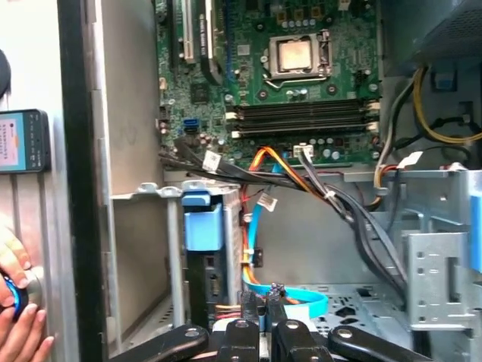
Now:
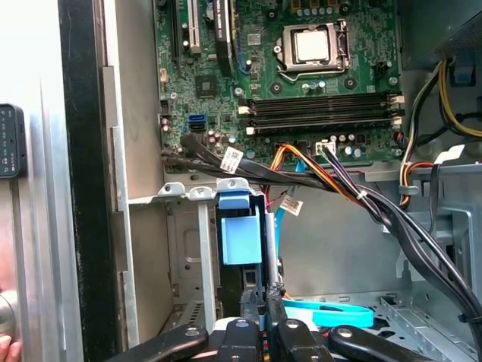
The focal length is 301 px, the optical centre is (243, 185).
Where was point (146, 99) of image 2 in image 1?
[145, 106]
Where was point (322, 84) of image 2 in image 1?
[305, 91]
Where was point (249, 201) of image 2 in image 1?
[209, 199]
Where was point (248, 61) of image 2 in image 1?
[237, 71]
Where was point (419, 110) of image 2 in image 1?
[397, 115]
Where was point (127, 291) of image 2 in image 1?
[110, 267]
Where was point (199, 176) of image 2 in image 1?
[192, 174]
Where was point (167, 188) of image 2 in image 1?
[143, 187]
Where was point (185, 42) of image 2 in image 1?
[181, 55]
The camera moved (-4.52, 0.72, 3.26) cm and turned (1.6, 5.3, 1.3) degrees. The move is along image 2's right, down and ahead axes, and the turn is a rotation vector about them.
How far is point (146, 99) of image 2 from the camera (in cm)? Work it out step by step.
Match in image 1: (145, 106)
Lens distortion: small
Without the rotation = (145, 106) rotated by (-1.6, -5.3, -1.3) degrees = (112, 115)
Parallax in x = 112 − 146 = -34 px
Pixels from centre = 112 − 243 = -131 px
Depth = (focal length × move right − pixels from centre × move ahead) / parallax = (301 × (-4.52) − (-131) × 3.26) / (-34) = (-1360.52 − (-427.06)) / (-34) = -933.46 / (-34) = 27.5 cm
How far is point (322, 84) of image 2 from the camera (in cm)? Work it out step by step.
Match in image 1: (305, 91)
Lens distortion: small
Without the rotation = (305, 91) rotated by (-1.6, -5.3, -1.3) degrees = (274, 100)
Parallax in x = 274 − 322 = -48 px
Pixels from centre = 274 − 243 = 31 px
Depth = (focal length × move right − pixels from centre × move ahead) / parallax = (301 × (-4.52) − 31 × 3.26) / (-48) = (-1360.52 − 101.06) / (-48) = -1461.58 / (-48) = 30.4 cm
